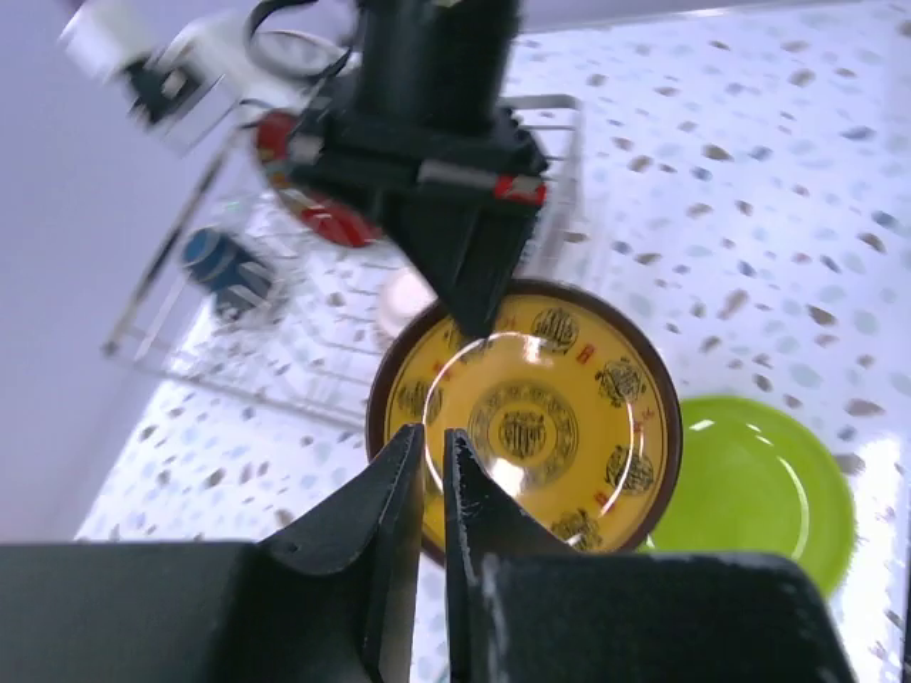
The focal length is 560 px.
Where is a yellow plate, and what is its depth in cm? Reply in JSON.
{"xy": [564, 399], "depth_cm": 27.8}
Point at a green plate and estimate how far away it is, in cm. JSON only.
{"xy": [760, 487], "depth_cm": 37.2}
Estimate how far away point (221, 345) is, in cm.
63.2
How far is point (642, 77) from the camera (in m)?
0.58
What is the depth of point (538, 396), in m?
0.28
